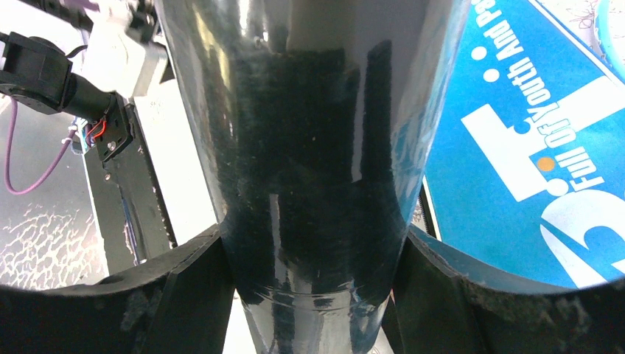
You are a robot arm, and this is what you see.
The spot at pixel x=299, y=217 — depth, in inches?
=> 2.8 in.
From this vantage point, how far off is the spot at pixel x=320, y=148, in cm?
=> It's 6.1 cm away.
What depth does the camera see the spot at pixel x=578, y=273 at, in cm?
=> I'd estimate 21.9 cm.
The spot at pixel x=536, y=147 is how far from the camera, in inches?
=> I'd say 9.7 in.
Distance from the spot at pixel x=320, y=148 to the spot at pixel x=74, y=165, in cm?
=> Around 64.4 cm.
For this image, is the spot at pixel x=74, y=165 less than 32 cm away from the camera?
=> Nope
